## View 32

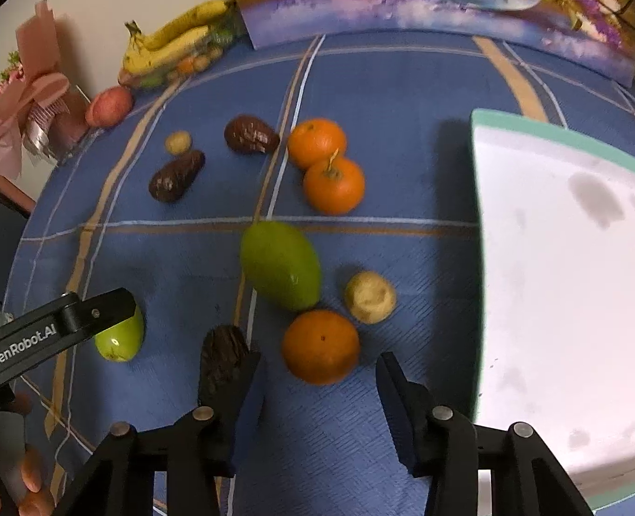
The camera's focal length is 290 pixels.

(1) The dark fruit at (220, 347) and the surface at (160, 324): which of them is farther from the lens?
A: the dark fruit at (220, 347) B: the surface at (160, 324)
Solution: B
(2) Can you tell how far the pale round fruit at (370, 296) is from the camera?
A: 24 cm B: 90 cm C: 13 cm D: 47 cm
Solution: C
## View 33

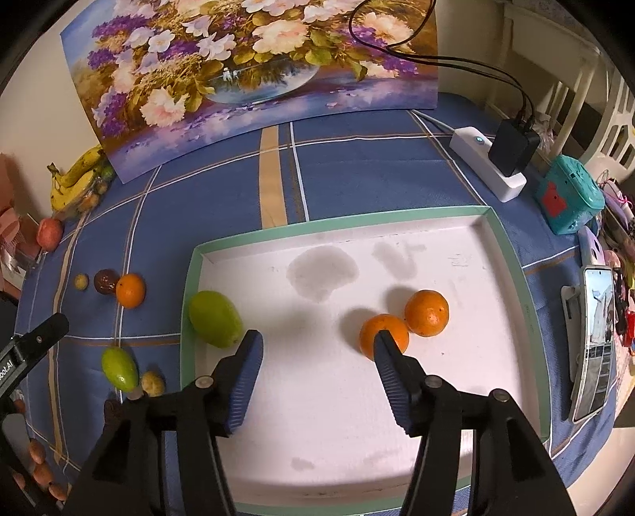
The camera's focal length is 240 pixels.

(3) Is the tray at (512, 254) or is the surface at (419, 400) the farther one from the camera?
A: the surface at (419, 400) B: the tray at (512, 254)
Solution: B
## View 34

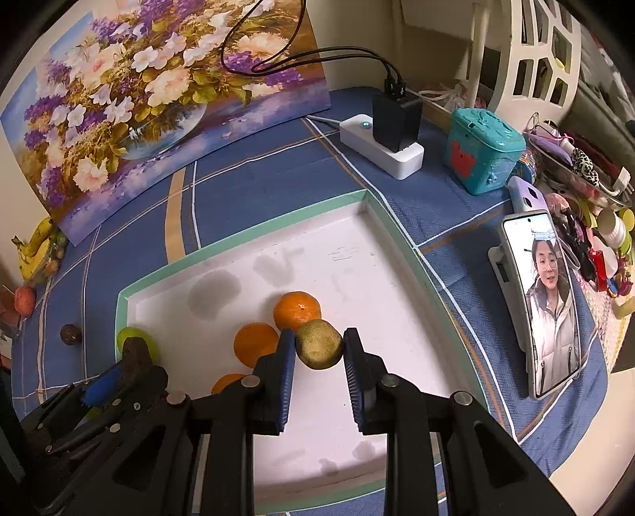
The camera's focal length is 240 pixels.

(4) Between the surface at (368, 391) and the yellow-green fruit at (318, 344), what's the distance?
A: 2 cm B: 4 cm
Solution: B
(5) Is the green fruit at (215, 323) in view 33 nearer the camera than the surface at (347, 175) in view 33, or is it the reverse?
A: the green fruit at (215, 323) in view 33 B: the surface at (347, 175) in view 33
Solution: A
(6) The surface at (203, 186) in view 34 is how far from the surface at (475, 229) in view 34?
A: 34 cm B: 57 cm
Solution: A
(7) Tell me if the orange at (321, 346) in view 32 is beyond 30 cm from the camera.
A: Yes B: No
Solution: B
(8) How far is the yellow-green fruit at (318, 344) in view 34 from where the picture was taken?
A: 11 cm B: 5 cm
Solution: A
